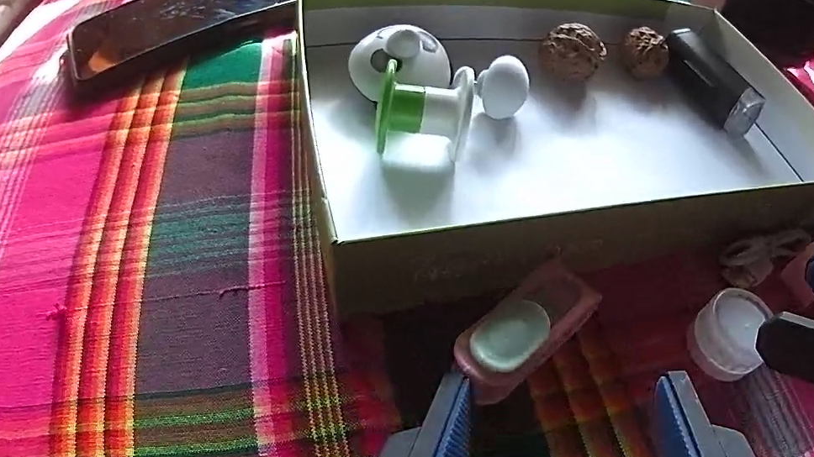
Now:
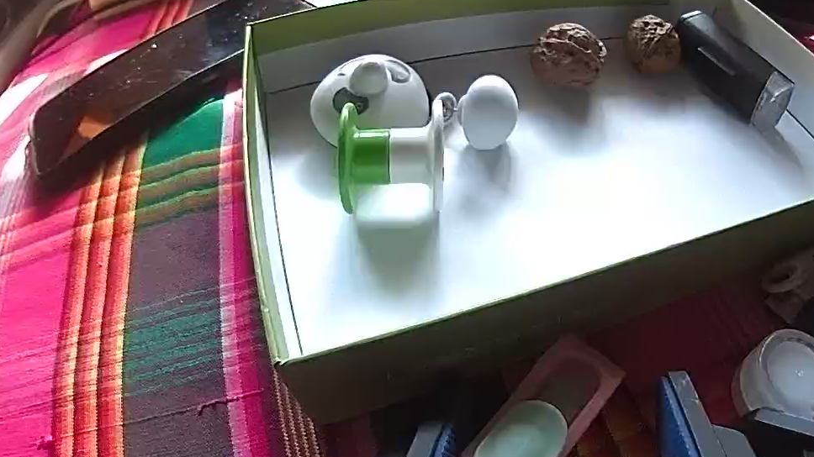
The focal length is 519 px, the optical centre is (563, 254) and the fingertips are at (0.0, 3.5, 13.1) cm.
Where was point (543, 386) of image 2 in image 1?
[532, 292]
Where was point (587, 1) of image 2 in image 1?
[592, 8]
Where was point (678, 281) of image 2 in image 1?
[653, 235]
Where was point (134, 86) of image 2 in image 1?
[179, 17]
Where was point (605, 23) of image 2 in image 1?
[605, 30]
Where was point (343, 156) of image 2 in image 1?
[385, 102]
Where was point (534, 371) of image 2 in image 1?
[526, 281]
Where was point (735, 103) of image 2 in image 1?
[710, 111]
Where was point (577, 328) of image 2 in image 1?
[566, 260]
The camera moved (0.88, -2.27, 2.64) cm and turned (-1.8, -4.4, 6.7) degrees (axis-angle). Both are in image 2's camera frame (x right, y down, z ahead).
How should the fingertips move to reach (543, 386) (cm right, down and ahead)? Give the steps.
Same point in image 1: (532, 292)
Lens distortion: small
With the camera's turn undone = (532, 292) rotated by (1.8, 4.4, -6.7) degrees = (576, 277)
Disparity in y = 277 − 386 = -109 px
Pixels from centre = 277 − 254 = 23 px
Depth = (focal length × move down − pixels from centre × move ahead) ÷ disparity = (519 × (-2.27) − 23 × 2.64) ÷ (-109) = (-1178.13 − 60.72) ÷ (-109) = -1238.85 ÷ (-109) = 11.4 cm
Right of the camera = (x − centre x) × depth ÷ focal length = (543 − 563) × 11.4 ÷ 519 = -0.4 cm
Down from the camera = (y − centre y) × depth ÷ focal length = (386 − 254) × 11.4 ÷ 519 = 2.9 cm
From the fingertips = (right, down, depth) − fingertips = (-0.4, 2.9, 11.4) − (0.0, 3.5, 13.1) = (-0.4, -0.6, -1.7) cm
Is that point where the fingertips would close? yes
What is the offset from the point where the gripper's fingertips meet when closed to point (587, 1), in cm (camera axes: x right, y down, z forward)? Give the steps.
Same point in image 1: (592, 8)
Lens distortion: too large to triangulate
Depth by eye ≈ 22.1 cm
Right of the camera ≈ 1.1 cm
Down from the camera ≈ -11.8 cm
From the fingertips = (right, down, depth) − fingertips = (1.1, -11.8, 22.1) − (0.0, 3.5, 13.1) = (1.1, -15.3, 9.0) cm
Is that point where the fingertips would close? no
